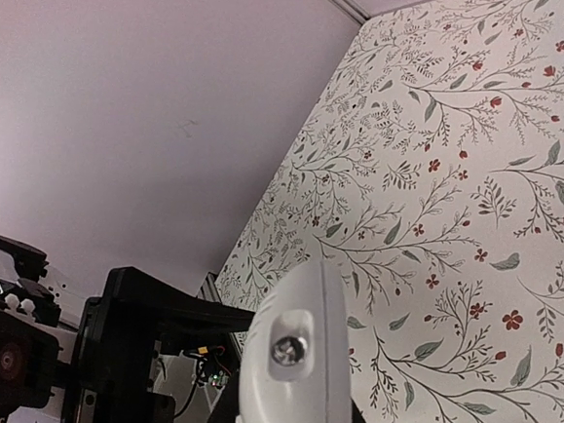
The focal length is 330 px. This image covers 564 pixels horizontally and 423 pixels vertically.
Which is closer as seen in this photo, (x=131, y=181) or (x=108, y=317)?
(x=108, y=317)

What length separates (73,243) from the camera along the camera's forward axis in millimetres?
644

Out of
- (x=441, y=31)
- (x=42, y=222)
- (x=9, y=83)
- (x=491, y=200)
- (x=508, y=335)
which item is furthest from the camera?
(x=42, y=222)

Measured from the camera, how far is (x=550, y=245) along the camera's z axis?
20.5 centimetres

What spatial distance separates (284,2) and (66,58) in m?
0.491

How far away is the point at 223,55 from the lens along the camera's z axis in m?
0.649

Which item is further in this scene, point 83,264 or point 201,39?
point 83,264

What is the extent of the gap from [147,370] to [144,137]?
1.867ft

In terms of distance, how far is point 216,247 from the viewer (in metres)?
0.767

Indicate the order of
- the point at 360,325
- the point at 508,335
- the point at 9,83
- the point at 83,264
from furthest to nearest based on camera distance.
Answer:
the point at 83,264 → the point at 9,83 → the point at 360,325 → the point at 508,335

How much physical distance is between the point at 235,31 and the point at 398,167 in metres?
0.479

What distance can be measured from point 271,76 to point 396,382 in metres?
0.641

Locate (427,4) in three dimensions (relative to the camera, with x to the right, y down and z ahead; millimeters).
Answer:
(266, -381, 490)

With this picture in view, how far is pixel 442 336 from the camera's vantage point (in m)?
0.257

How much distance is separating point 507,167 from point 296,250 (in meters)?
0.331

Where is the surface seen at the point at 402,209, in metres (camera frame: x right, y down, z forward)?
(0.139, -0.003, 0.367)

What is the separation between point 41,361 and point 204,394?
0.528 metres

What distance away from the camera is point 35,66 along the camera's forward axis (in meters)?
0.507

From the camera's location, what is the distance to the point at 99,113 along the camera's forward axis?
59.3cm

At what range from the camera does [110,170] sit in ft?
2.080

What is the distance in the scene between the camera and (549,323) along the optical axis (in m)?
0.182

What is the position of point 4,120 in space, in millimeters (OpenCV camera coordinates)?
(-584, -194, 512)
